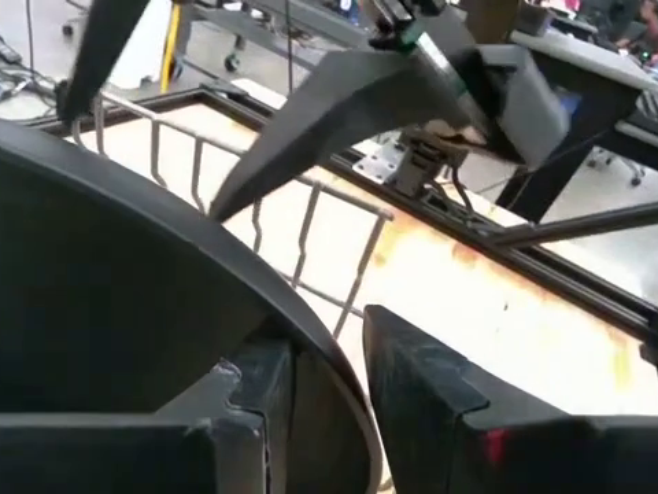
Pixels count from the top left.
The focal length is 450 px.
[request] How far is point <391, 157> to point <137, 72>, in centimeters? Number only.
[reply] 240.6
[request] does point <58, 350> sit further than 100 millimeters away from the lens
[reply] yep
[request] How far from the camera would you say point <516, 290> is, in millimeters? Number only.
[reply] 588
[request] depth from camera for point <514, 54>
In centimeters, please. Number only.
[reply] 13.9
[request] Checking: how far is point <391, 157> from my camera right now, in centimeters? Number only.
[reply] 71.2
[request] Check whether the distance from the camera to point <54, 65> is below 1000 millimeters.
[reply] nope
